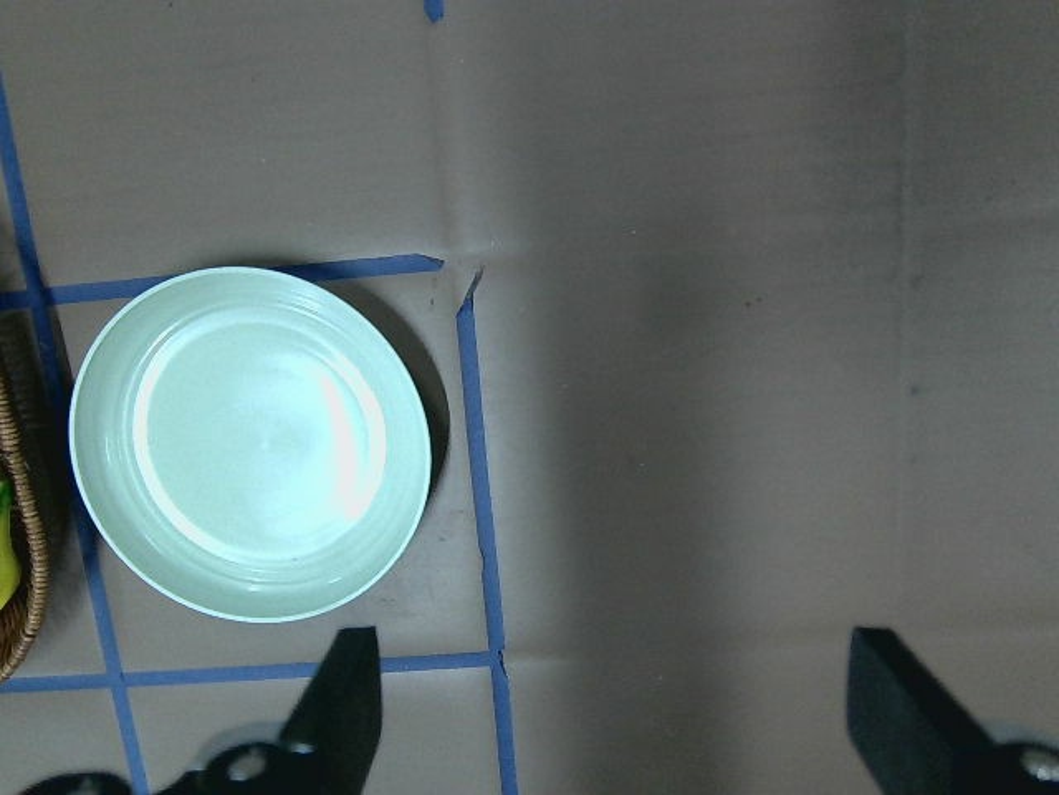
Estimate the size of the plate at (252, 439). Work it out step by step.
Real span ≈ 19.3 cm
Edges: (70, 445), (427, 445)
Span in the image = 427 − 70 = 357 px
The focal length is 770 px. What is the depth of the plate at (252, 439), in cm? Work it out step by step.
Distance from the camera = focal length × real span ÷ span in the image = 770 × 19.3 ÷ 357 = 41.6 cm
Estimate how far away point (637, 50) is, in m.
0.396
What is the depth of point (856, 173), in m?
0.405
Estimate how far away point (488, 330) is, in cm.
42.3
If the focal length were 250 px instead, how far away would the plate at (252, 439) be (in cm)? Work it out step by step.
Distance from the camera = focal length × real span ÷ span in the image = 250 × 19.3 ÷ 357 = 13.5 cm
